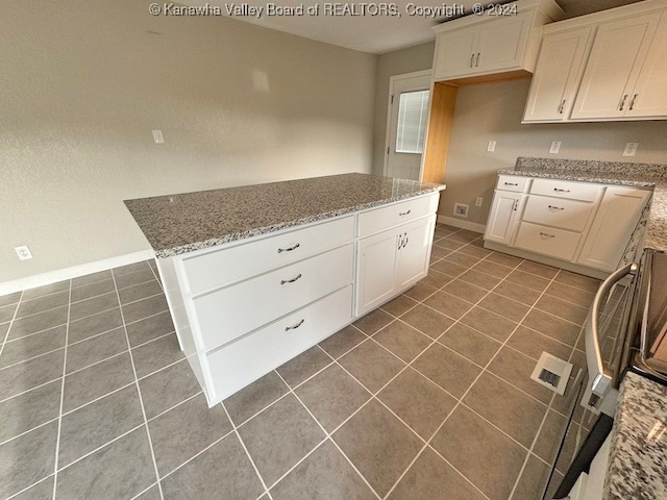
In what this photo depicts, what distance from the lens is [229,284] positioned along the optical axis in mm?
1114

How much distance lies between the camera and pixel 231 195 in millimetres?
1621

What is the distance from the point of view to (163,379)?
1.45m

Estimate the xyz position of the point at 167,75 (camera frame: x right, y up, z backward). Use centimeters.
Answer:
(-155, 163, -249)

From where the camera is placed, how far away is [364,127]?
167 inches

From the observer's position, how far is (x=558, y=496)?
70 centimetres

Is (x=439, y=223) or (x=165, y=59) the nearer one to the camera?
(x=165, y=59)

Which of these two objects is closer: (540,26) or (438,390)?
(438,390)

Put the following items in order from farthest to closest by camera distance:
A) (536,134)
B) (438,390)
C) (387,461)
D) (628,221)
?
(536,134) → (628,221) → (438,390) → (387,461)

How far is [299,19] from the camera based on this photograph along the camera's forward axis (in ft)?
9.07

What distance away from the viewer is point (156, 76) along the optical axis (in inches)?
96.3

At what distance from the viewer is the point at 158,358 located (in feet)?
5.19

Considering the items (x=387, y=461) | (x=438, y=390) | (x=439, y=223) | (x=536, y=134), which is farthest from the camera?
(x=439, y=223)

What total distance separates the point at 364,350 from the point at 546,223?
2204mm

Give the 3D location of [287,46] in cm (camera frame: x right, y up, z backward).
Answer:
(-54, 238, -311)

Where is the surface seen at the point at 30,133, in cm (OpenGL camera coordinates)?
(-234, 90, -206)

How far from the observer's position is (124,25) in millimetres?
2215

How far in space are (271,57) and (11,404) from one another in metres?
3.52

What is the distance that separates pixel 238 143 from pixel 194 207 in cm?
201

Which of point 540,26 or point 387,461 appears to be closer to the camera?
point 387,461

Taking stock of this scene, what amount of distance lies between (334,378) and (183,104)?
2.85 m

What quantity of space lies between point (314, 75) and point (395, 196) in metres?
2.73

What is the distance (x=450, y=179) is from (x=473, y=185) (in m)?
0.32
